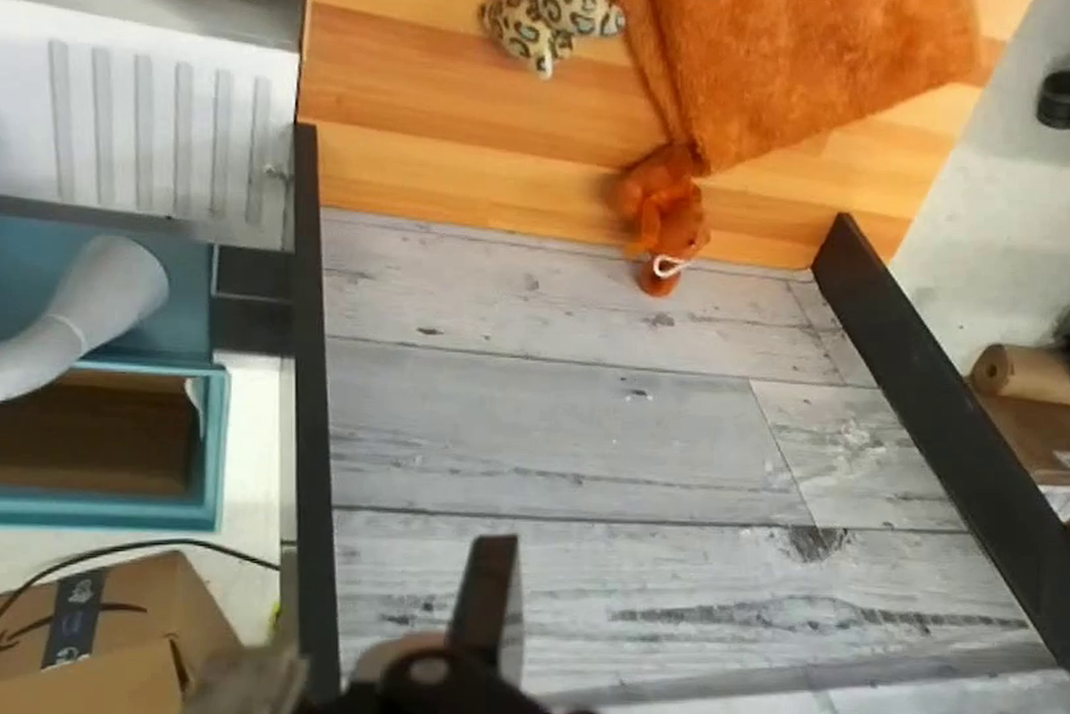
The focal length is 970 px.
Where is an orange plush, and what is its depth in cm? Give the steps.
Position in the image: (661, 202)
Edges: (650, 155), (676, 284)
Span in pixels = sqrt((676 - 650)^2 + (284 - 155)^2) = 132 px
Real span ≈ 7.4 cm
Distance from the camera = focal length * real span / span in pixels = 970 * 7.4 / 132 = 54.4 cm
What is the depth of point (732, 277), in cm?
61.7
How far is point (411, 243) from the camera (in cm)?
54.2
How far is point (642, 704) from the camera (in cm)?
37.8
